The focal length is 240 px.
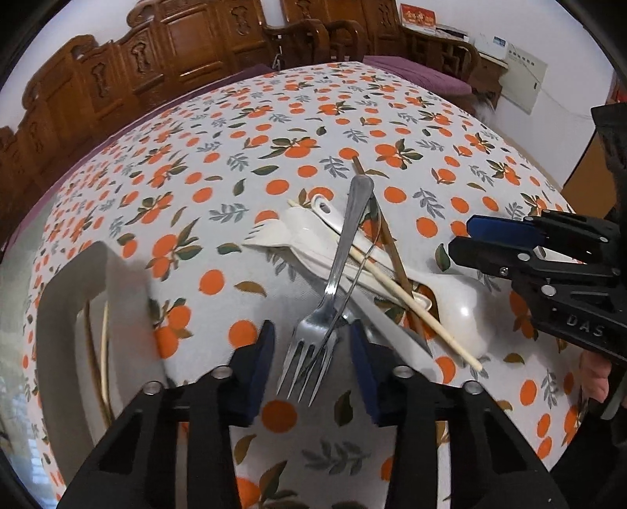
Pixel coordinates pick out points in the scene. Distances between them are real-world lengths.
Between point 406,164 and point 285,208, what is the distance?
138 millimetres

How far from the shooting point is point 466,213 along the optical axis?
19.1cm

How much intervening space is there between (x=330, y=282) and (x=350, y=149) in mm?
165

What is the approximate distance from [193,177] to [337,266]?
198mm

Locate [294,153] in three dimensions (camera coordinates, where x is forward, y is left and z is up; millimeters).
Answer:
(241, 20, 122)

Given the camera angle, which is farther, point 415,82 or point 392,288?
point 415,82

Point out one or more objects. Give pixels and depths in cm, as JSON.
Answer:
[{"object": "steel fork", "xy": [327, 298], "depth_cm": 15.5}]

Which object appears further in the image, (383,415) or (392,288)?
(392,288)

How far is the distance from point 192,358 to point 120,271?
0.082 metres

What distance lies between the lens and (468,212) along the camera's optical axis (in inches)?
7.54

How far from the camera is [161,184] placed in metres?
0.238

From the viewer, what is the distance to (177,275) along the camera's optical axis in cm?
17.5

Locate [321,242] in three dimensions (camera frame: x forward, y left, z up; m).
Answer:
(0.170, -0.006, 0.017)

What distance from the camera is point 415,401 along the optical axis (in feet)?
0.200

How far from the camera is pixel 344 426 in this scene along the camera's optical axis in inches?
4.65

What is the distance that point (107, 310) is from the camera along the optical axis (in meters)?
0.102

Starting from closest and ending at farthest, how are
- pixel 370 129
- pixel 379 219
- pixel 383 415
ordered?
pixel 383 415 → pixel 379 219 → pixel 370 129

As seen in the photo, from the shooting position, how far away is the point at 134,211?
0.723ft
